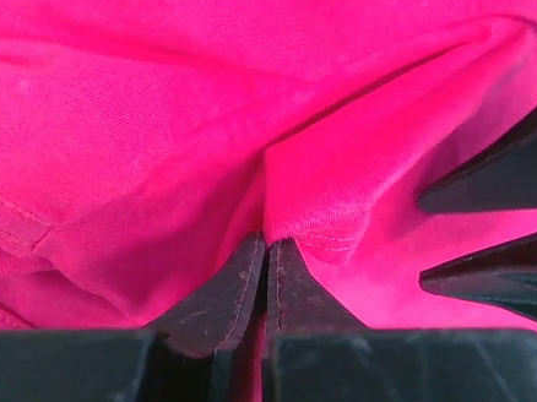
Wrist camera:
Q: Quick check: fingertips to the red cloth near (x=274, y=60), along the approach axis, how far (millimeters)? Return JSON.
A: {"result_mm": 44}
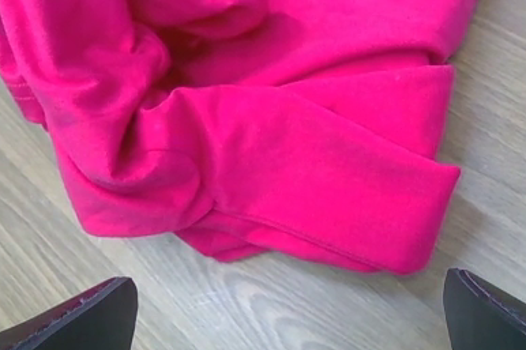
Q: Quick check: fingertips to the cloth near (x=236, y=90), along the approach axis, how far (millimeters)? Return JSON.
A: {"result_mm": 130}
